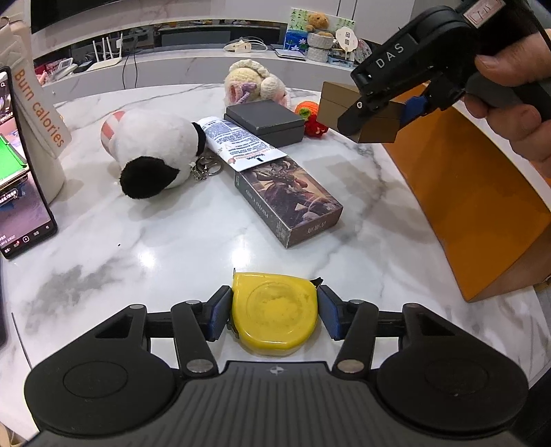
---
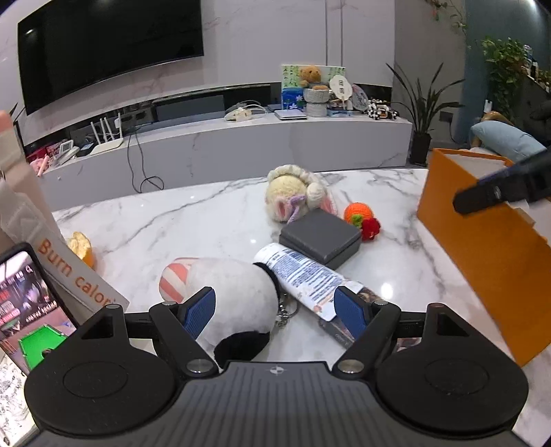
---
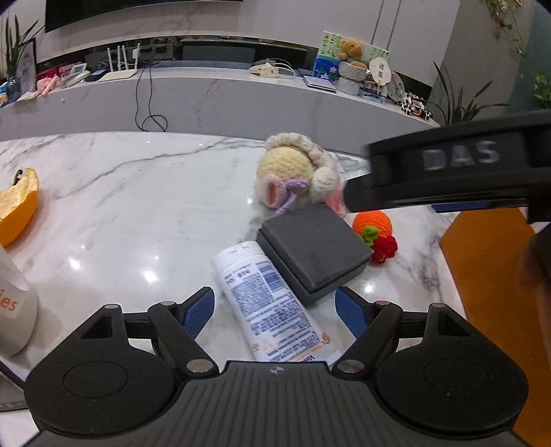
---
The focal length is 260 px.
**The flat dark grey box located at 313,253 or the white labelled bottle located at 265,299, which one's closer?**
the white labelled bottle

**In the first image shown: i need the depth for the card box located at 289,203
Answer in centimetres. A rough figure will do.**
20cm

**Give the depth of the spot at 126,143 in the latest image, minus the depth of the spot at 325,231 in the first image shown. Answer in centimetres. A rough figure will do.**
11cm

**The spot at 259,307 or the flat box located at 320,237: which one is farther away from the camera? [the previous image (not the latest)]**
the flat box located at 320,237

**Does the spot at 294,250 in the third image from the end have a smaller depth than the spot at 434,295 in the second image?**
yep

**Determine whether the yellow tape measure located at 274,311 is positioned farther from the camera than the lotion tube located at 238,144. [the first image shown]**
nope

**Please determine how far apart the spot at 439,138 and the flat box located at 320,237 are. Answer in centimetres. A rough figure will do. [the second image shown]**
208cm

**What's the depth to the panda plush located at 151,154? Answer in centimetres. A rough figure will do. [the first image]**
18cm

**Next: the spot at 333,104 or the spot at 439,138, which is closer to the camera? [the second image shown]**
the spot at 333,104

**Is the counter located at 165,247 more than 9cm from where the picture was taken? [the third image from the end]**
yep

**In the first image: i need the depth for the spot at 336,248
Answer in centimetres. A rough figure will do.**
21cm

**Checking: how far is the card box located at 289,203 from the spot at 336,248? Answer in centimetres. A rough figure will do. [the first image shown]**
5cm

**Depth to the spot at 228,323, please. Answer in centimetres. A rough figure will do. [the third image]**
18cm

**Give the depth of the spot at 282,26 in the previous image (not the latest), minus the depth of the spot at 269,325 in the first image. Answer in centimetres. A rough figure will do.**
97cm

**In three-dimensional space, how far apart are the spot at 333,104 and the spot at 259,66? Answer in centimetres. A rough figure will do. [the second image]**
47cm

